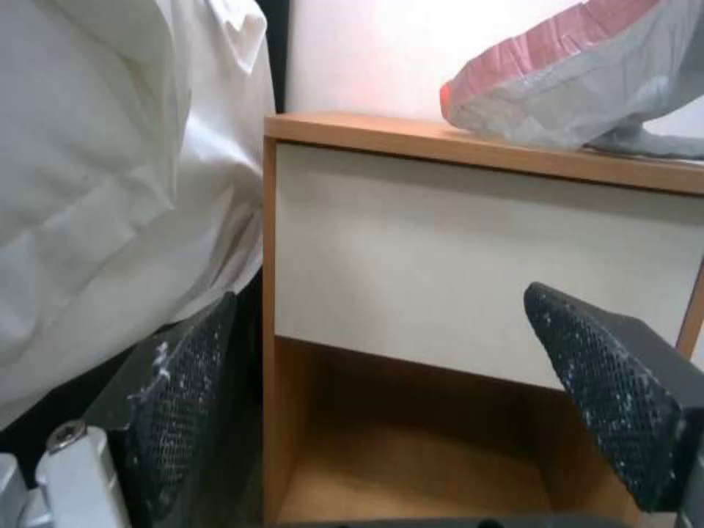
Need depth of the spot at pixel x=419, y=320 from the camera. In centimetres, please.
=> about 35.9 cm
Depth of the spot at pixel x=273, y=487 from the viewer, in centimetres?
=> about 45.1 cm
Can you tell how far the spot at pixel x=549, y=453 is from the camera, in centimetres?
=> about 54.2 cm
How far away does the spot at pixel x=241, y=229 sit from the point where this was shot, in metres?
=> about 0.437 m
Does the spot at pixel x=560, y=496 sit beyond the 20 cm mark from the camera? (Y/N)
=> Y
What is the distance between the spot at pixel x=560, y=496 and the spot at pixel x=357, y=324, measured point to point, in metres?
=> about 0.367 m
